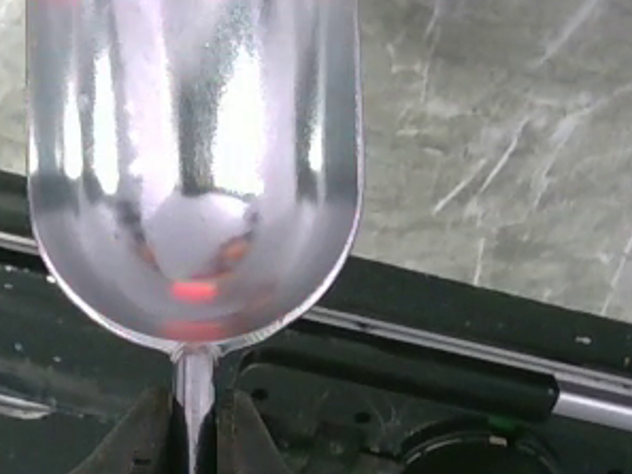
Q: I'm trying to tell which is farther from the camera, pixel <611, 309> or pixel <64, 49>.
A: pixel <611, 309>
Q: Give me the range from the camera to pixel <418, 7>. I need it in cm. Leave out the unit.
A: 25.6
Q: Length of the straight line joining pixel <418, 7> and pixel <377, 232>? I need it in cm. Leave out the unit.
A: 7.5
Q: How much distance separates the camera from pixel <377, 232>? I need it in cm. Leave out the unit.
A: 29.2
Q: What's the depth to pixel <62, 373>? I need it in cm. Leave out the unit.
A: 32.2
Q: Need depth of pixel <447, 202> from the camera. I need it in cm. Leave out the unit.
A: 28.7
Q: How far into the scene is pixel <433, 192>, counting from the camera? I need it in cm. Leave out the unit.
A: 28.5
